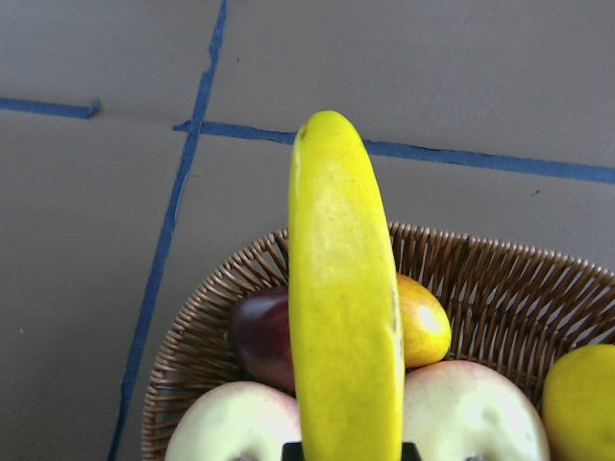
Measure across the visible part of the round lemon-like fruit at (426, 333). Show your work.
Physical size ≈ 4.1 cm
Endpoints: (422, 285), (429, 363)
Size in pixels = √((429 − 422)² + (363 − 285)²) = 78 px
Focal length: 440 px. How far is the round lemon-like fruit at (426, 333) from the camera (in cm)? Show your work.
Distance = focal length × physical size ÷ size in pixels = 440 × 4.1 ÷ 78 = 23.1 cm
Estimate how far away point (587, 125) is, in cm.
28.9
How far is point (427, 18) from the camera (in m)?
0.324
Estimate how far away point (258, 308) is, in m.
0.245
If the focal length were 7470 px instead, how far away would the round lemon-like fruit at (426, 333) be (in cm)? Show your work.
Distance = focal length × physical size ÷ size in pixels = 7470 × 4.1 ÷ 78 = 392.7 cm
